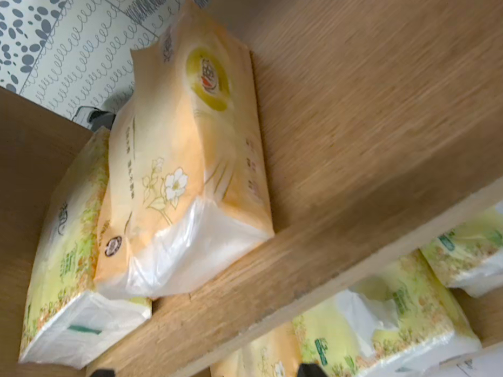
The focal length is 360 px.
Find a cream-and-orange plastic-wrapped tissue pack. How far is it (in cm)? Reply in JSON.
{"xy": [190, 207], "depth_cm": 13.4}
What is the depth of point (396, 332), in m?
0.199
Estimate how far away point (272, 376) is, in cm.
26.3
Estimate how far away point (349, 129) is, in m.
0.144
